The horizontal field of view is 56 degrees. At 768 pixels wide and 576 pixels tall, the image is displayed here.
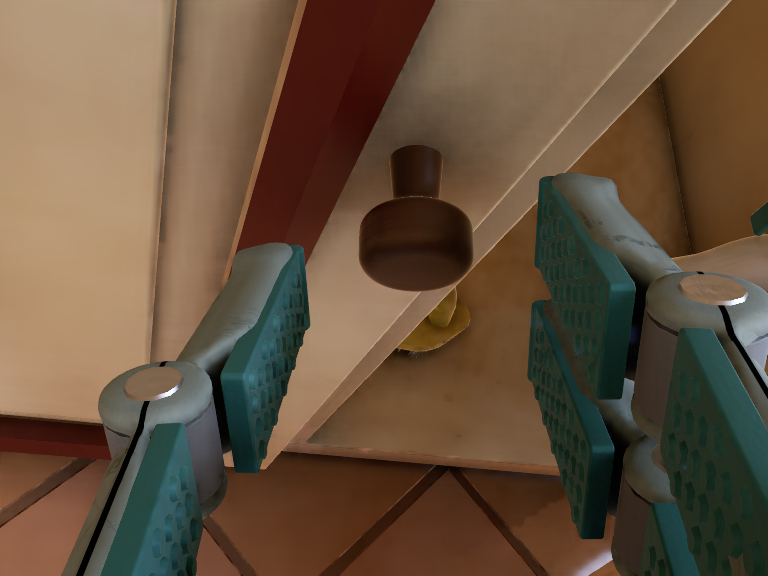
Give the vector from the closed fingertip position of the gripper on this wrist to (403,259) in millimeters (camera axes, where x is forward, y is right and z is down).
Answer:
(13, -3, -12)

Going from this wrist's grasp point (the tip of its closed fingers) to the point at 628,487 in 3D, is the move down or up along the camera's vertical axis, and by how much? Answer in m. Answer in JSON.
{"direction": "down", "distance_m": 0.021}

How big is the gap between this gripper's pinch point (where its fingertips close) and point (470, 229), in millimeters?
28

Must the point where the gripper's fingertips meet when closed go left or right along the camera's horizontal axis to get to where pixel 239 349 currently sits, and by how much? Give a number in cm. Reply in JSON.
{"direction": "left", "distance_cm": 2.8}

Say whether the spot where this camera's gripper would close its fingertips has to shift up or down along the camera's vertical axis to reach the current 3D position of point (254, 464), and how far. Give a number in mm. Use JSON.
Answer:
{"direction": "down", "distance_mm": 19}

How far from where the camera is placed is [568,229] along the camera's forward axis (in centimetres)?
11.4

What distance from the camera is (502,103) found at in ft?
0.469

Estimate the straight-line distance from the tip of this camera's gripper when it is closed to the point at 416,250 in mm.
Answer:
18

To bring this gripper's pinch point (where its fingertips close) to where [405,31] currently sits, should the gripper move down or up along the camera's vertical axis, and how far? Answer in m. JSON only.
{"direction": "up", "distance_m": 0.048}

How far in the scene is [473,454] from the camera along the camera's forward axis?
1.770 feet

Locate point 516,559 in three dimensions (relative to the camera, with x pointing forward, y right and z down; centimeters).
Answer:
(54.8, 10.1, 20.6)

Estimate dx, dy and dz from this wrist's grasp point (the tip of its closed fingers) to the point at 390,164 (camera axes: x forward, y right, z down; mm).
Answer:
(29, -5, -34)

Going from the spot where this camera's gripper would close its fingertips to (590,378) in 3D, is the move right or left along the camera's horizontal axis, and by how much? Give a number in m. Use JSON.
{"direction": "right", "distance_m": 0.022}

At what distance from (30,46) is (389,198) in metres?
0.082

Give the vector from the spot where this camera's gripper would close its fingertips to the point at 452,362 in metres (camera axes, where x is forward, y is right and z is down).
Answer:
(0.435, 0.047, 0.052)

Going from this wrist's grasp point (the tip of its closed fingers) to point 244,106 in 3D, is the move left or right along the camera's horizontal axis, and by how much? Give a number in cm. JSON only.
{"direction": "left", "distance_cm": 3.7}

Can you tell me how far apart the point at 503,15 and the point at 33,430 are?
1.205 feet

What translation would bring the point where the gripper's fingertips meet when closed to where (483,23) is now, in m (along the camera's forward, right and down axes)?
(-0.006, 0.011, -0.052)

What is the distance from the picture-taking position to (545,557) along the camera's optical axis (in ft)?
1.824

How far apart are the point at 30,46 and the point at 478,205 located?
102 millimetres
